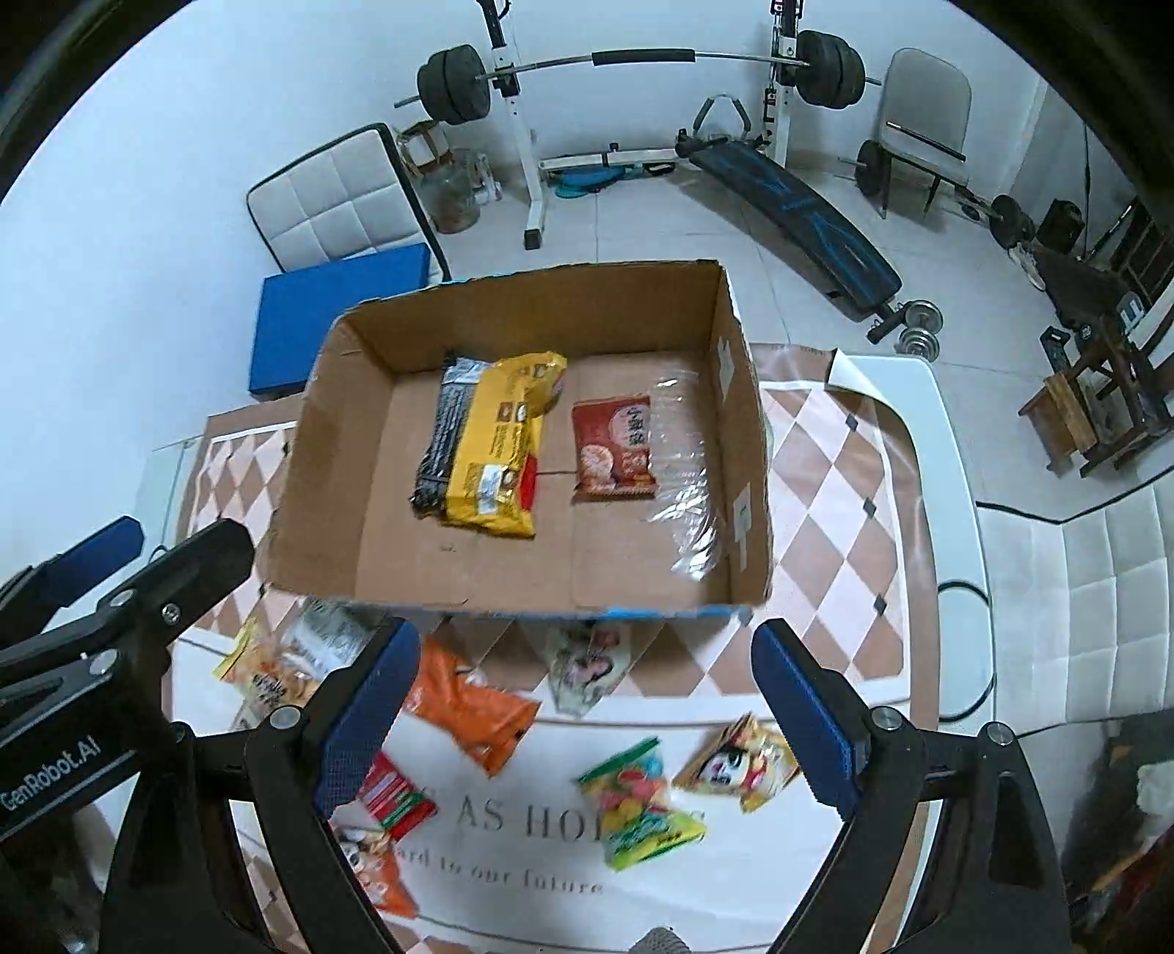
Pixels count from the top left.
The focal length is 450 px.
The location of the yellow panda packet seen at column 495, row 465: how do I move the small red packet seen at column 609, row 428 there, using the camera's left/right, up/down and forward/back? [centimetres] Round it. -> 9 to the left, 3 down, 2 back
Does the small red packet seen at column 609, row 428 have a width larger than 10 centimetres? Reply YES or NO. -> NO
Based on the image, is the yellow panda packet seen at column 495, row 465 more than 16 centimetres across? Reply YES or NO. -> NO
